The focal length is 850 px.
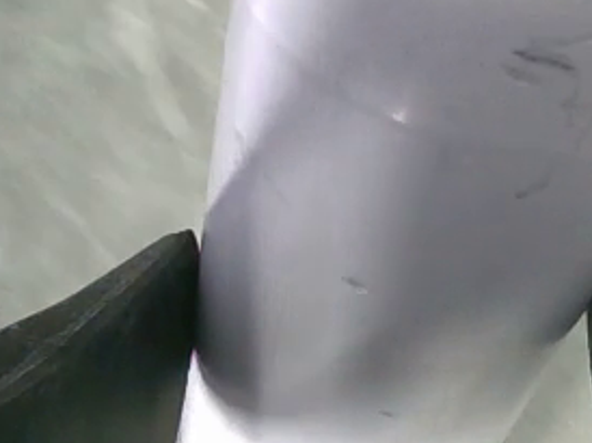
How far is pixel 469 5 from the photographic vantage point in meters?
0.08

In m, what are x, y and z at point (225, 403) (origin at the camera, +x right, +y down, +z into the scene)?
(-0.011, 0.029, 0.140)

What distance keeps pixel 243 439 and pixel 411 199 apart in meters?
0.06

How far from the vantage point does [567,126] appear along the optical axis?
0.09 m

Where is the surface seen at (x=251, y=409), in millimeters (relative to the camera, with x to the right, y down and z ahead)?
(-6, 28, 134)

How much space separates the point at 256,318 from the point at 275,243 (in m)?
0.01

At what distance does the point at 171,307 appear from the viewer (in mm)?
134

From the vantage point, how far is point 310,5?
8.8 centimetres

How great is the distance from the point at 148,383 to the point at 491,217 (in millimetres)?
57

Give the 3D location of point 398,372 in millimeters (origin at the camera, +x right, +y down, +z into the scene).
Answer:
(14, 21, 117)

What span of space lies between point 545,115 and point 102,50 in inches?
6.84

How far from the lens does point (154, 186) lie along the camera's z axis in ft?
0.84

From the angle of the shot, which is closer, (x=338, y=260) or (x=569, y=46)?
(x=569, y=46)

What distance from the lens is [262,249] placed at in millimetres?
114

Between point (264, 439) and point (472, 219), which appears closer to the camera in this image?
point (472, 219)

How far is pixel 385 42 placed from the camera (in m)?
0.09

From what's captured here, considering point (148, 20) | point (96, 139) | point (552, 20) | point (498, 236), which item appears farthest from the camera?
point (96, 139)

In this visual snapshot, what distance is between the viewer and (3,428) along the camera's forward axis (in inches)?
3.40

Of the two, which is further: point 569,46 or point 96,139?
point 96,139

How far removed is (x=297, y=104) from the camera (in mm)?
97

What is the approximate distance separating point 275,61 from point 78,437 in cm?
4.8

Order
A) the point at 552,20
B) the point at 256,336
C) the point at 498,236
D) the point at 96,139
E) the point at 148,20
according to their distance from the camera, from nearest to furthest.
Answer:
the point at 552,20 < the point at 498,236 < the point at 256,336 < the point at 148,20 < the point at 96,139

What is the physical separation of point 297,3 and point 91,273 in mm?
233
